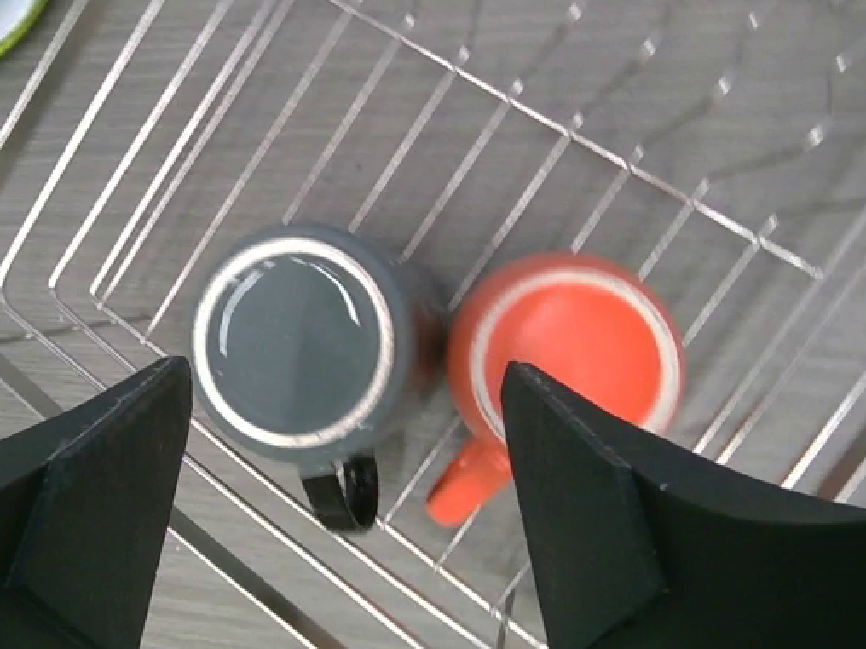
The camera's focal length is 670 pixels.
Looking at the image, is the grey metallic mug at pixel (299,356) situated on the gripper's left or right?
[a] right
[b] left
b
Find: distance between gripper tips and the orange handled mug at pixel (571,348).
[a] 16 centimeters
[b] 7 centimeters
b
How much does the wrist need to advance for the fingertips to be even with the grey metallic mug at pixel (299,356)?
[a] 15 centimeters
[b] 5 centimeters
[c] 3 centimeters
[d] 8 centimeters
b
